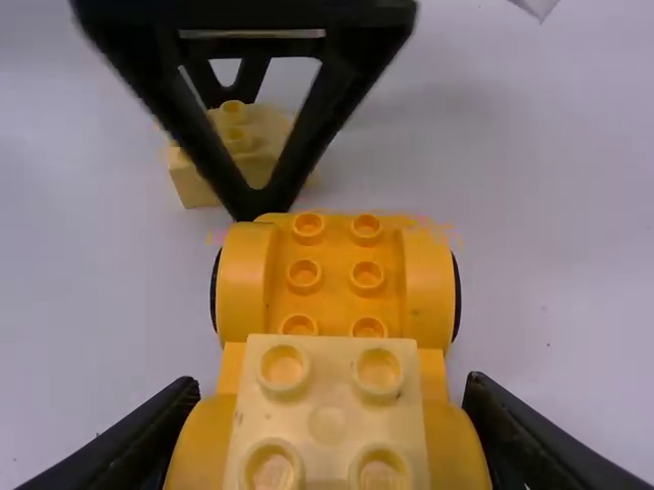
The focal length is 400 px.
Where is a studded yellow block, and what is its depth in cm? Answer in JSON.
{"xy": [305, 273], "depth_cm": 10.3}
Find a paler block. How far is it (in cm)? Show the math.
Position in the image: (328, 415)
Opposite edges: (235, 411), (422, 413)
Size in the image = √((422 − 235)² + (413 − 411)²) = 187 px
Physical size ≈ 3.1 cm
Depth = focal length × physical size ÷ size in the image = 400 × 3.1 ÷ 187 = 6.6 cm
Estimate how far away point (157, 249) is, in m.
0.139
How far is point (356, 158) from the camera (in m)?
0.165
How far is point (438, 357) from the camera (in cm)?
9.0
